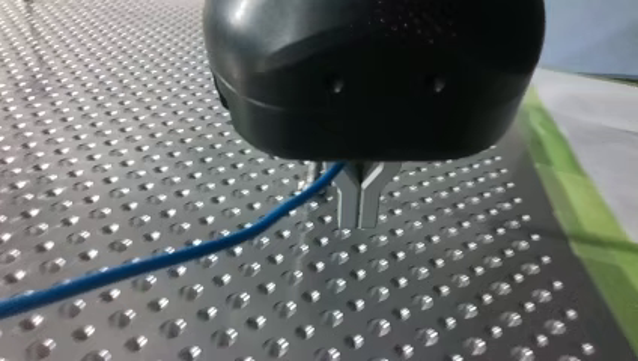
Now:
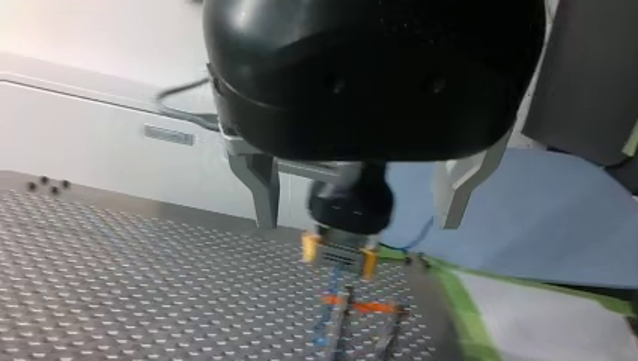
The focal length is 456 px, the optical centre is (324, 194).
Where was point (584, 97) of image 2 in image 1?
out of view
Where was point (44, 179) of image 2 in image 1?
out of view
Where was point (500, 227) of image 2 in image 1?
[577, 27]
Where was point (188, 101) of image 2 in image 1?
out of view
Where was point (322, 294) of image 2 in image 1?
hidden
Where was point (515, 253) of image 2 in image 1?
[591, 50]
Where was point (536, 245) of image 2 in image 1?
[617, 43]
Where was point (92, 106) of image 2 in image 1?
out of view
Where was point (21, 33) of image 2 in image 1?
out of view
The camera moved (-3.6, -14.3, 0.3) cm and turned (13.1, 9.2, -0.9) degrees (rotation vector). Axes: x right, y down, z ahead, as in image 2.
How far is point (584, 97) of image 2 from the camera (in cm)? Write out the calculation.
Same point in image 1: out of view, so can't triangulate
Depth by eye ≈ 113.8 cm
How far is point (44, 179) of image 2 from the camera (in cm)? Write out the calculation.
Same point in image 1: out of view, so can't triangulate
Depth by eye ≈ 64.9 cm
